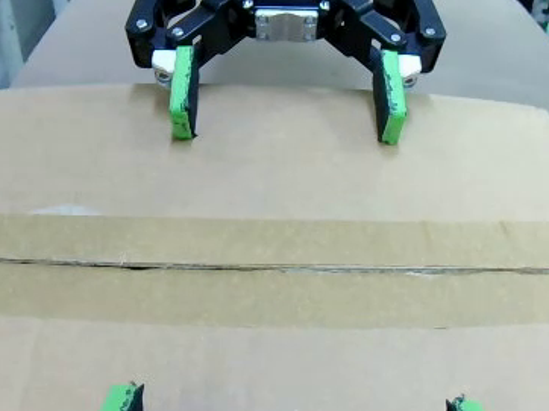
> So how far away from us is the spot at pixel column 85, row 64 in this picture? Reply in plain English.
Around 505 mm.
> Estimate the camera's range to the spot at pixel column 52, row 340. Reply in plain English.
It's 151 mm away.
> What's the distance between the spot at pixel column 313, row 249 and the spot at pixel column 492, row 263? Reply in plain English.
61 mm
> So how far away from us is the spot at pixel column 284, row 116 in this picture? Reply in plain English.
The depth is 247 mm.
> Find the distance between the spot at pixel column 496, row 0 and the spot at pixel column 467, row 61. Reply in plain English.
approx 220 mm
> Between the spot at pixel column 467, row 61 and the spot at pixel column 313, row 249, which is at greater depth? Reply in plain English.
The spot at pixel column 467, row 61 is the farther one.
